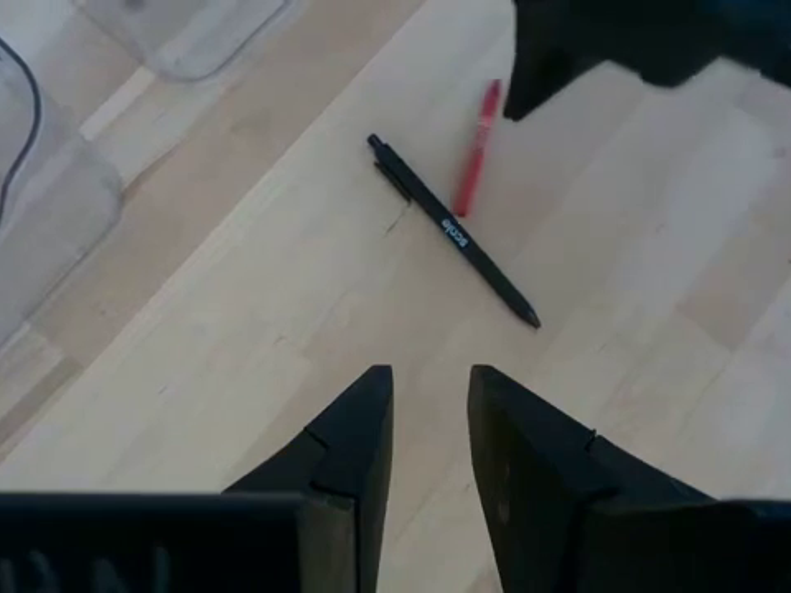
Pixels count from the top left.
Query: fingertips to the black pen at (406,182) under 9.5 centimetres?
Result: no
